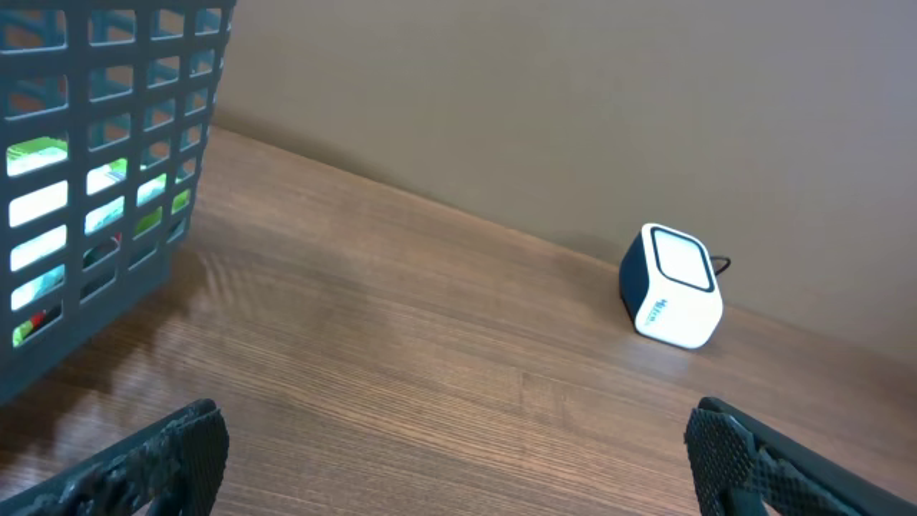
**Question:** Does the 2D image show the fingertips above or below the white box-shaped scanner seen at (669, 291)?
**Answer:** Below

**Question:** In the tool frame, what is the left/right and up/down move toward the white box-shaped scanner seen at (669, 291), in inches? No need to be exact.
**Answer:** Right 9 in, down 7 in

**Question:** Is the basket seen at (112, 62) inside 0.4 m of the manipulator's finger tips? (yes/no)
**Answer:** Yes

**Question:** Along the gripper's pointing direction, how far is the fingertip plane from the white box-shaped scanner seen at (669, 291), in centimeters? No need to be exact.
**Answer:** 35 cm

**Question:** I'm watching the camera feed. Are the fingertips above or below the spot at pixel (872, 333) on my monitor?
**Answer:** Below

